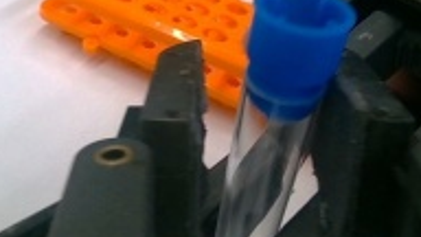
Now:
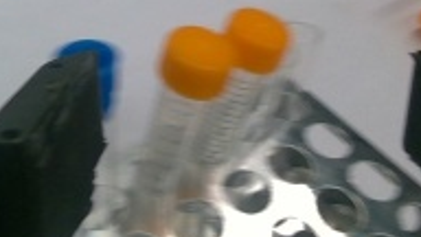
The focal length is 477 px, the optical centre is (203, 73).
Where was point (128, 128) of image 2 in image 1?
out of view
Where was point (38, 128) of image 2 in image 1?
on the gripper
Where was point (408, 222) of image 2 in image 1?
out of view
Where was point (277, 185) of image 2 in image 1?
out of view
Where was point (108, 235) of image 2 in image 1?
out of view
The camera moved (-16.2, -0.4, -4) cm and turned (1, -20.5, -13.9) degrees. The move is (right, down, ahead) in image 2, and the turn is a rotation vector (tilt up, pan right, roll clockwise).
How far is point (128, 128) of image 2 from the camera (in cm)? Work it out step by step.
Same point in image 1: out of view, so can't triangulate
Depth by eye ≈ 27.4 cm
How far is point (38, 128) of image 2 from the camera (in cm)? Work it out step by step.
Same point in image 1: it moves with the camera, so can't triangulate
Depth by eye ≈ 7.0 cm
